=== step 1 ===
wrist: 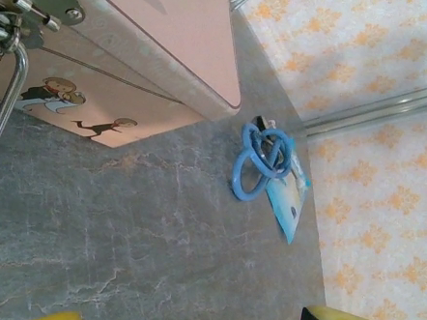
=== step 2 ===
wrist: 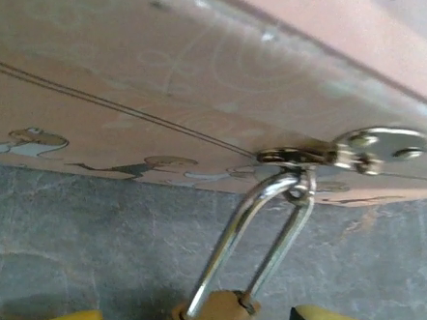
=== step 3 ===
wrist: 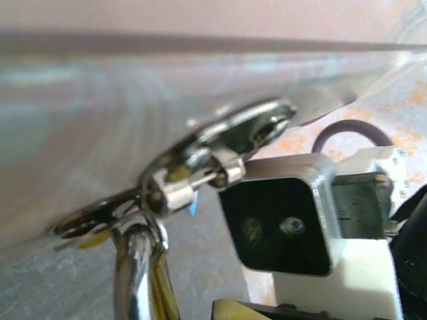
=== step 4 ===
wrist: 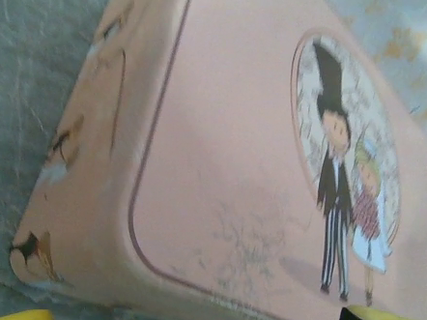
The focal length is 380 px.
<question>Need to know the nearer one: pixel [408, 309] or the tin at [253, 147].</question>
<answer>The tin at [253, 147].</answer>
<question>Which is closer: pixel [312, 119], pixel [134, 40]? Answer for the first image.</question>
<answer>Pixel [134, 40].</answer>
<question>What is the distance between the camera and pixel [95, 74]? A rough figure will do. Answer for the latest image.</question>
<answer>159 mm.</answer>
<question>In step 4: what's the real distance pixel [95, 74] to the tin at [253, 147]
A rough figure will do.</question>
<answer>75 mm.</answer>
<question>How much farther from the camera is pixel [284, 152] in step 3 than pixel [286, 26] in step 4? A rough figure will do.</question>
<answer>600 mm.</answer>
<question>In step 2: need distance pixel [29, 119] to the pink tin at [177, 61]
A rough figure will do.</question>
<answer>33 mm.</answer>
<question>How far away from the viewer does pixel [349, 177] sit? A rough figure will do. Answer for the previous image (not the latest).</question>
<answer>136 mm.</answer>
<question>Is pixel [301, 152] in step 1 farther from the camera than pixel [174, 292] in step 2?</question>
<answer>Yes.</answer>
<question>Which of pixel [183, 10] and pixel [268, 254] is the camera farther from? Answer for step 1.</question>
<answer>Pixel [268, 254].</answer>
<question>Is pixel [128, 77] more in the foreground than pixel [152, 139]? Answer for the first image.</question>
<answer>Yes.</answer>
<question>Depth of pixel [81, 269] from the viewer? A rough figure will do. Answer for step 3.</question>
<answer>240 mm.</answer>
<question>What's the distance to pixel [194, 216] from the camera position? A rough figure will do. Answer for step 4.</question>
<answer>106 mm.</answer>
